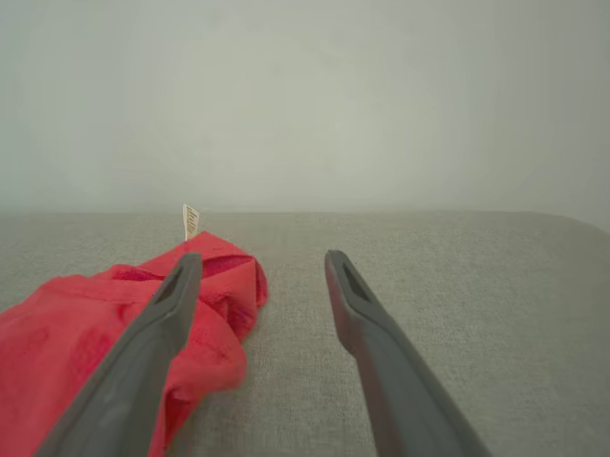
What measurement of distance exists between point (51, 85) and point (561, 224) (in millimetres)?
649

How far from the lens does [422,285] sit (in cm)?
23.8

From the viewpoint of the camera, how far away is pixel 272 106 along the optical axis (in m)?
0.43

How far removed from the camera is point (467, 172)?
468 mm

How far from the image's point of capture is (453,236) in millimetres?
296

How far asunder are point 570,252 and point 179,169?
0.48 m

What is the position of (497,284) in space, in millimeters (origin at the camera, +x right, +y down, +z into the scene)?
(144, 42, 240)

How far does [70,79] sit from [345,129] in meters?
0.39

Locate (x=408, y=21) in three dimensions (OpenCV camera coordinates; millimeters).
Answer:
(118, -238, 379)

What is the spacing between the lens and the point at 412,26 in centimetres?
38.2

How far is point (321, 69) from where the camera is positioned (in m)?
0.41

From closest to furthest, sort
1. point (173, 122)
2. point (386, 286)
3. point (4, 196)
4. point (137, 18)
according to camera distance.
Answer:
1. point (386, 286)
2. point (137, 18)
3. point (173, 122)
4. point (4, 196)

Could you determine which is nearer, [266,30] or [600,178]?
[266,30]

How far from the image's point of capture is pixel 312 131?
444 mm

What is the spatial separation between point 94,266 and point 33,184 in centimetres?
37.0

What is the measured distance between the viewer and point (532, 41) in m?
0.39

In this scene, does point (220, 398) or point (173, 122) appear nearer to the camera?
point (220, 398)

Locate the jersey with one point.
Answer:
(26, 355)
